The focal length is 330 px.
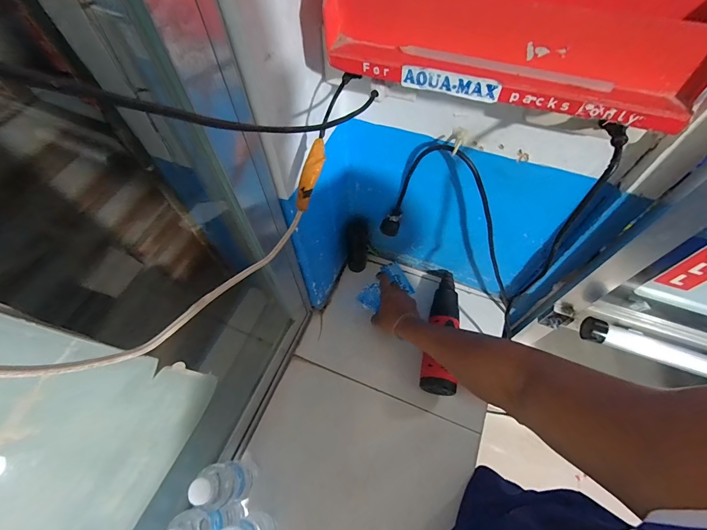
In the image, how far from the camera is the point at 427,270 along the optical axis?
817 mm

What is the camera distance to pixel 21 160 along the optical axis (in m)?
0.403

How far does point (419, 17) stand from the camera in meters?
0.301

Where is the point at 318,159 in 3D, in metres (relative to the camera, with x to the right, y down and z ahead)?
(-0.041, -0.126, 0.395)

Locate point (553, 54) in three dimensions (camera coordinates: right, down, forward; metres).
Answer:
(0.161, -0.170, 0.267)

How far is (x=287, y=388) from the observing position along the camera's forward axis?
69.4cm

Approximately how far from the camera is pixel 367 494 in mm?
625

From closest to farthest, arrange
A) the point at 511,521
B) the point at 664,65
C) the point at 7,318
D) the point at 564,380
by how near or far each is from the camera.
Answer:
the point at 7,318
the point at 664,65
the point at 564,380
the point at 511,521

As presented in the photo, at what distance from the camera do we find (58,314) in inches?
19.30

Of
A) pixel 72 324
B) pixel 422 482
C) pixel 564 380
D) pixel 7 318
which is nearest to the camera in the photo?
pixel 7 318

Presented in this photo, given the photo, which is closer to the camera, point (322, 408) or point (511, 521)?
point (511, 521)

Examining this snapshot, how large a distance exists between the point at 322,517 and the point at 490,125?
70.6 centimetres

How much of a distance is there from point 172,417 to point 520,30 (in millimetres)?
537

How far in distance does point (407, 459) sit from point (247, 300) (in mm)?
480

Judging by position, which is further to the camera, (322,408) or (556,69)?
(322,408)

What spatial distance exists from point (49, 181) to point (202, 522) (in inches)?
20.33

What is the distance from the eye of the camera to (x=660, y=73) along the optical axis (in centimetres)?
25.2

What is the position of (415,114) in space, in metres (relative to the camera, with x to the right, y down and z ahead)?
(0.089, -0.217, 0.479)

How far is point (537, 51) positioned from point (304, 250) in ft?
1.345

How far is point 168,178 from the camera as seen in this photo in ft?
1.769

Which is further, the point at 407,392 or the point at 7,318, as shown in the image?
the point at 407,392

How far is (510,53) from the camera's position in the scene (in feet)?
0.926

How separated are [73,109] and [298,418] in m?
0.625
